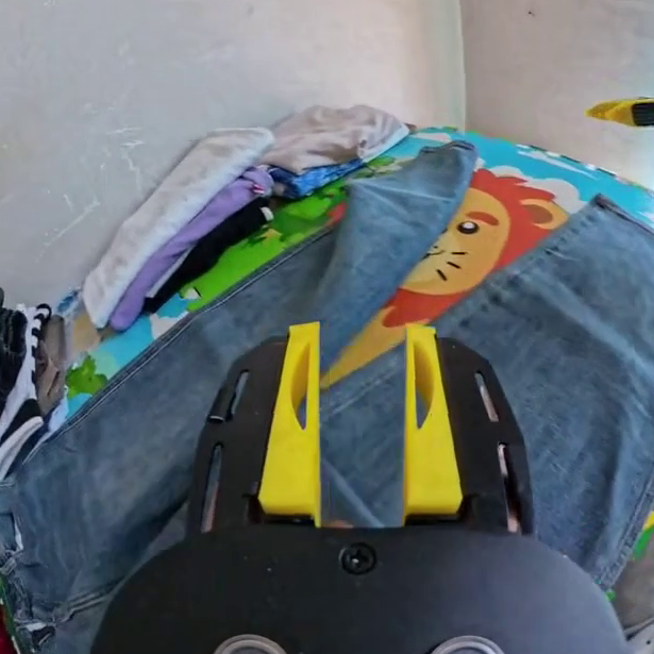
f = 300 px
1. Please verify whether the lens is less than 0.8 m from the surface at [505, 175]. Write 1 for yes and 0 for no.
1
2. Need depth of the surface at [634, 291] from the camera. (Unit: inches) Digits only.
10.7
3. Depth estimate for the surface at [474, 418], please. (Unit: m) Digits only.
0.076
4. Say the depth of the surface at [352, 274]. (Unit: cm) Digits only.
36.8
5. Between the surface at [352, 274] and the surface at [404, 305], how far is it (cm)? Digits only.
8.1
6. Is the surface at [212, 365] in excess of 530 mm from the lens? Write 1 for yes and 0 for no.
0
